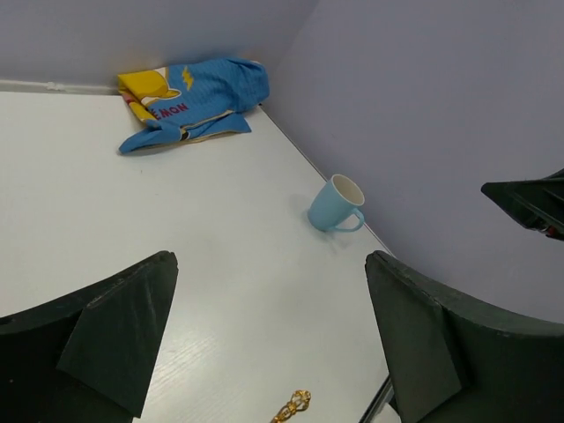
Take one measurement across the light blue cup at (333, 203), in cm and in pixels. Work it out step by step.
True size: about 10.2 cm
Edge pixels: (312, 203), (363, 203)
Apparent size = 363 - 312 = 51 px
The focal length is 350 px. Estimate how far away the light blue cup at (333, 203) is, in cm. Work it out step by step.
Distance = focal length * true size / apparent size = 350 * 10.2 / 51 = 70.0 cm
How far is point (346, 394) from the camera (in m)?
0.497
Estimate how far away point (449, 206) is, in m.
0.765
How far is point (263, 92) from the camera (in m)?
0.855
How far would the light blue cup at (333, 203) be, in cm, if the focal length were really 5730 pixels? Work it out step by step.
Distance = focal length * true size / apparent size = 5730 * 10.2 / 51 = 1146.0 cm
